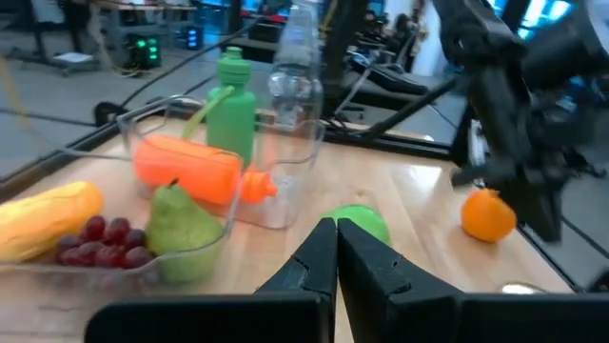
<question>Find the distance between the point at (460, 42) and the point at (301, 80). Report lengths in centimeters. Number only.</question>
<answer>19.6</answer>
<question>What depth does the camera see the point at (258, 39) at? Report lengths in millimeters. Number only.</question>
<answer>1080</answer>
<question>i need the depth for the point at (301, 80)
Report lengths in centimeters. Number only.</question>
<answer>38.5</answer>
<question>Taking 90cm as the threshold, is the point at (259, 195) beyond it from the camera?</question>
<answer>No</answer>
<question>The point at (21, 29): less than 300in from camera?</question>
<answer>Yes</answer>
